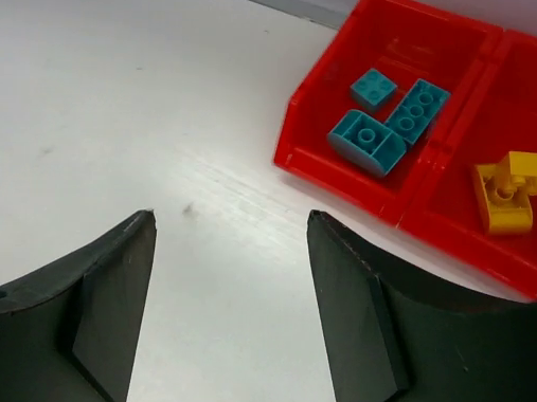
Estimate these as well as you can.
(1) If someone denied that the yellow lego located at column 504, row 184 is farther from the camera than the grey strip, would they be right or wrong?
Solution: right
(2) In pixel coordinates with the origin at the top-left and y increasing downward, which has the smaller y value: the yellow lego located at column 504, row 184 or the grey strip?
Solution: the grey strip
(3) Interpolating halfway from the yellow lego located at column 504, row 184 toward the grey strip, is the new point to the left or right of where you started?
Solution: left
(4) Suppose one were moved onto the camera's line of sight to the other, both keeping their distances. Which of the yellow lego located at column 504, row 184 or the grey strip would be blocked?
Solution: the grey strip
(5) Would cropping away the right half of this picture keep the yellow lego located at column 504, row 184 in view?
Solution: no
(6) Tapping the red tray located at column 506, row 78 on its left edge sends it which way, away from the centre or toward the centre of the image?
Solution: away from the centre
